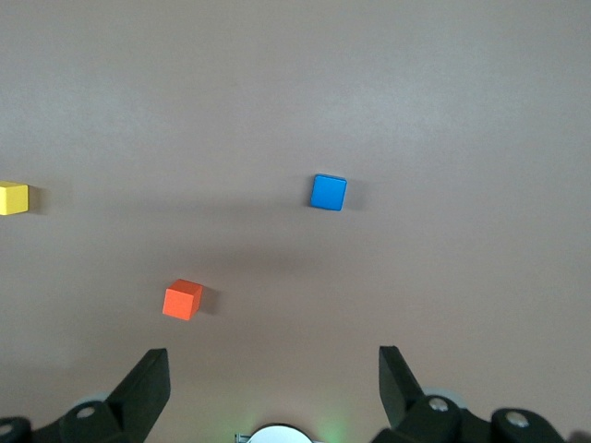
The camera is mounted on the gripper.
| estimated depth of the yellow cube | 62.3 cm |
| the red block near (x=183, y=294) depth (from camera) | 61.6 cm |
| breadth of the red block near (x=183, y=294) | 5.9 cm |
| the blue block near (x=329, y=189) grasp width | 4.7 cm |
